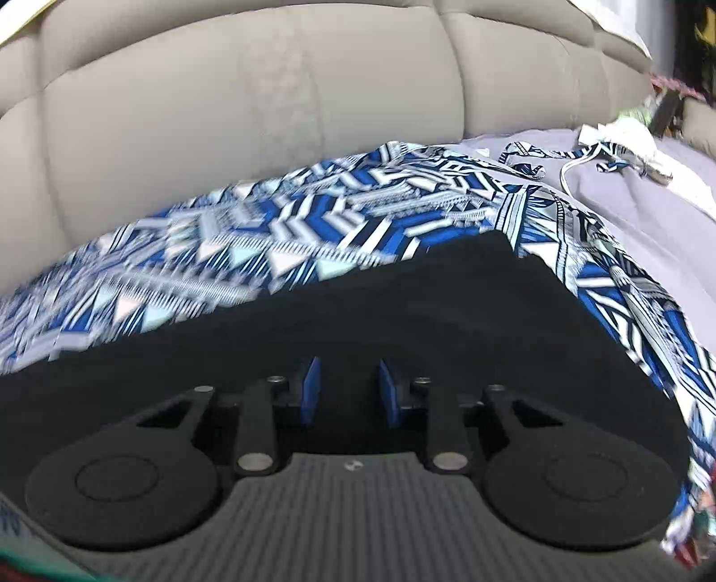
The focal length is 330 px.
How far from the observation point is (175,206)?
1.115 ft

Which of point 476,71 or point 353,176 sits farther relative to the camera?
point 476,71

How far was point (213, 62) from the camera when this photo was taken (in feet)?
0.97

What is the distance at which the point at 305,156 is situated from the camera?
0.38 meters

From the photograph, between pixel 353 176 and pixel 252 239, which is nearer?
pixel 252 239

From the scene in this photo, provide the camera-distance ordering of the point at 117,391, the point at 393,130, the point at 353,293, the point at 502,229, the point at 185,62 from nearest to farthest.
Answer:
the point at 117,391 < the point at 353,293 < the point at 502,229 < the point at 185,62 < the point at 393,130

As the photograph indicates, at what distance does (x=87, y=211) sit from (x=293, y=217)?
27.3 cm

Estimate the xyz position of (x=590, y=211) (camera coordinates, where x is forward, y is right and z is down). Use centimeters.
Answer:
(24.2, 21.1, -6.5)

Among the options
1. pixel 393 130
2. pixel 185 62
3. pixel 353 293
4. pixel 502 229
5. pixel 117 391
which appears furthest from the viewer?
pixel 393 130

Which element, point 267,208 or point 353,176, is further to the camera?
point 353,176

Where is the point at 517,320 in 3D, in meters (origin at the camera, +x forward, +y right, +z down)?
(0.171, 0.091, 0.020)

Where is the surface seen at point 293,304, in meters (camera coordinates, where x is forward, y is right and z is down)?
(0.185, -0.034, 0.011)

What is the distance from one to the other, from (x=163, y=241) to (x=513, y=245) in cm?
29.3

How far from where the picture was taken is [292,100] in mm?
342

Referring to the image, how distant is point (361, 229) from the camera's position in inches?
9.78

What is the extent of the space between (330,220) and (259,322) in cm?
12.3

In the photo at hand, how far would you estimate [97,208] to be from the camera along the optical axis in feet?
1.00

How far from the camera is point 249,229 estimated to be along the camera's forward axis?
260 millimetres

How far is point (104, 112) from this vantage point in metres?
0.27

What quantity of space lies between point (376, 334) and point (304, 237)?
0.12 m

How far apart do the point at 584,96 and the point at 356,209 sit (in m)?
0.73

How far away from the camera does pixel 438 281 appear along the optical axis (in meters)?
0.20

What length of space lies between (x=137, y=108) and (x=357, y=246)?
0.30 meters
